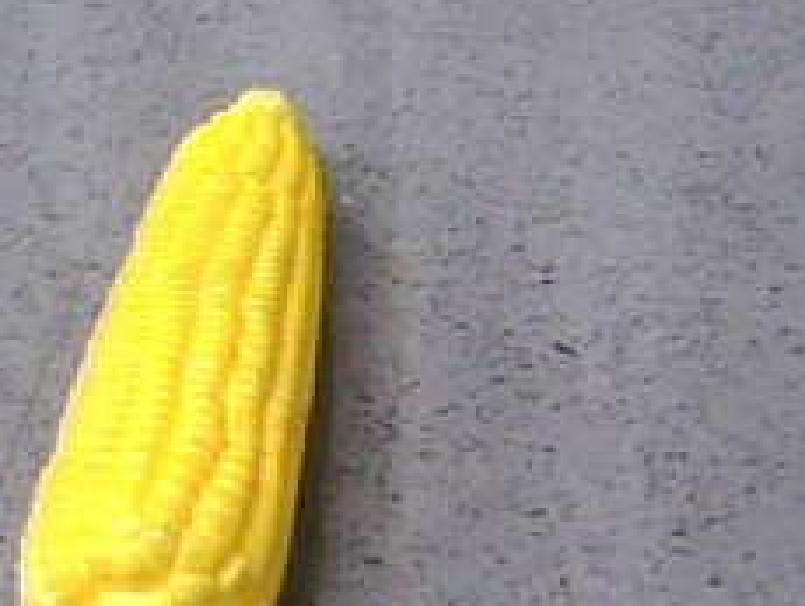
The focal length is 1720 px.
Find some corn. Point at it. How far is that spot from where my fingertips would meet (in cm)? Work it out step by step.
Where the fingertips would meet: pixel (425, 548), depth ≈ 11.7 cm
Corn: pixel (155, 544), depth ≈ 30.6 cm
Ahead = object depth - fingertip depth = 30.6 - 11.7 = 18.9 cm
Right of the fingertips ≈ -4.3 cm
Down from the fingertips ≈ 5.1 cm
Distance = √(ahead² + right² + down²) = √(18.9² + (-4.3)² + 5.1²) = 20.0 cm
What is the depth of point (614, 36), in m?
0.525
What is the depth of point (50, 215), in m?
0.458
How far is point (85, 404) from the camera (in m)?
0.339
